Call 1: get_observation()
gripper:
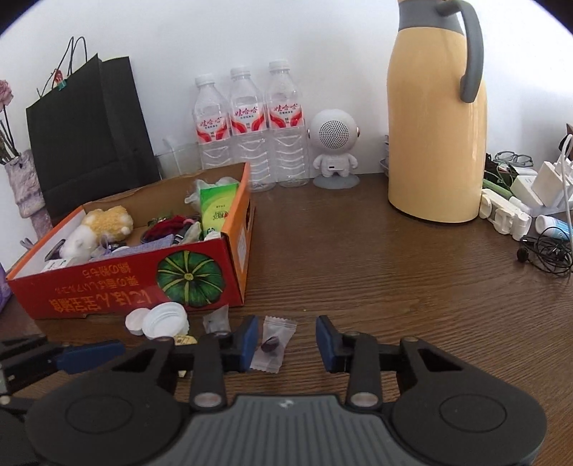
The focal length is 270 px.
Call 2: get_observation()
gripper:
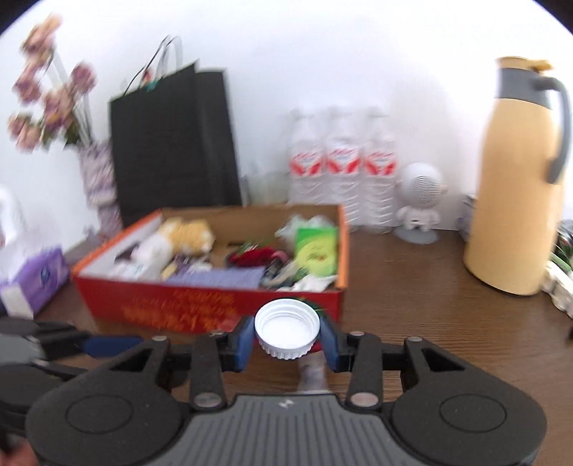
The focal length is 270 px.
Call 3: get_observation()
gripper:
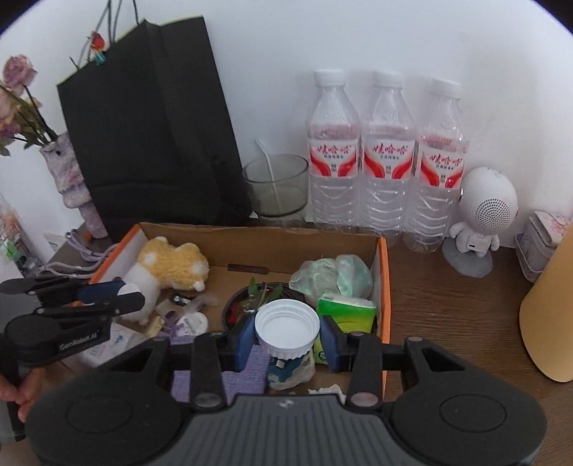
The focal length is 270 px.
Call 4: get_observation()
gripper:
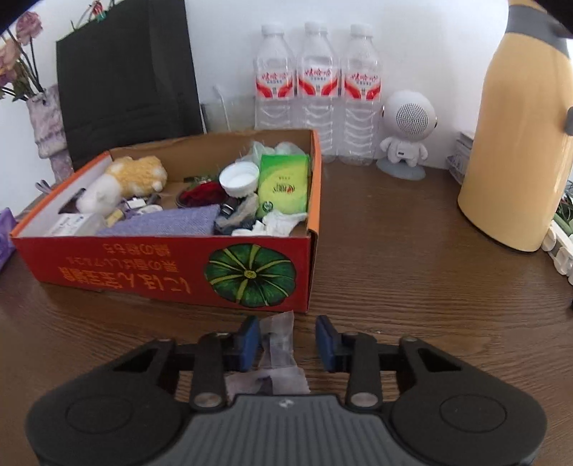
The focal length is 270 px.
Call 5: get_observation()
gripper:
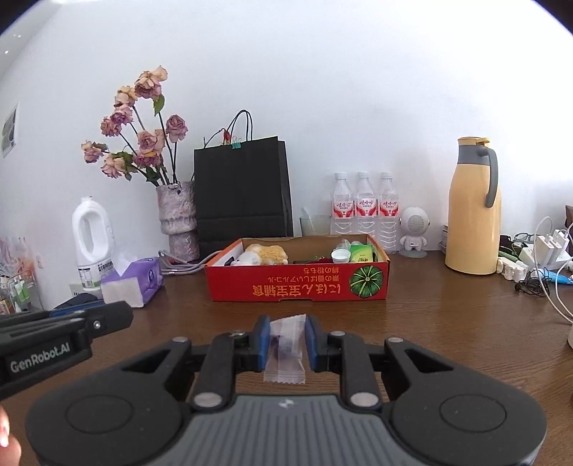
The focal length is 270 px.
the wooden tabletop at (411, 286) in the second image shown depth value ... 12.1 inches
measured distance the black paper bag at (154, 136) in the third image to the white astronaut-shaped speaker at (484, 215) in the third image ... 15.0 inches
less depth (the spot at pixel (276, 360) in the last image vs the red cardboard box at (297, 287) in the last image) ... the spot at pixel (276, 360) in the last image
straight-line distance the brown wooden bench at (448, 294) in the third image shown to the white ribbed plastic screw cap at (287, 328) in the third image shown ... 9.6 inches
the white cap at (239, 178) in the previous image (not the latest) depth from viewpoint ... 9.9 inches
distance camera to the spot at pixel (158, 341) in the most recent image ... 14.1 inches
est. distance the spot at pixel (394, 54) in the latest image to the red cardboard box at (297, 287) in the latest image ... 28.4 inches
